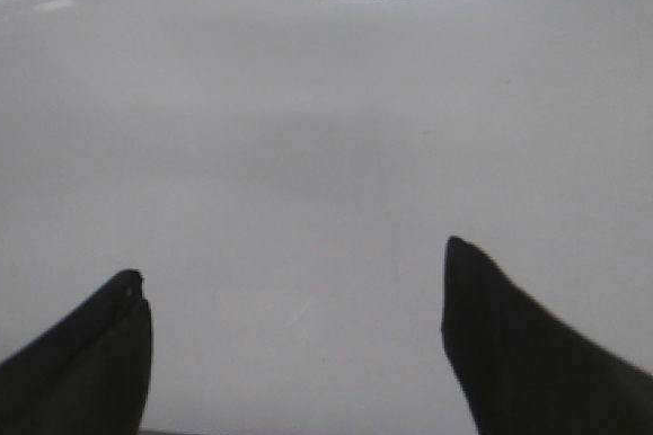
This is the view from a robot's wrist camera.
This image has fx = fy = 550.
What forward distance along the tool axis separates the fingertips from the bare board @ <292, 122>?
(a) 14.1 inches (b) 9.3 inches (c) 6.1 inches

(b) 9.3 inches

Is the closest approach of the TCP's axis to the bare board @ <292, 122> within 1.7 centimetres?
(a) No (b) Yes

(a) No

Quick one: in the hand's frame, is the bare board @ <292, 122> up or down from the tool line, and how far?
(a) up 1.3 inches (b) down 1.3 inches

(b) down 1.3 inches

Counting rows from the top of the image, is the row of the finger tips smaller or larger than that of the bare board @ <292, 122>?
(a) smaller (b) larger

(b) larger

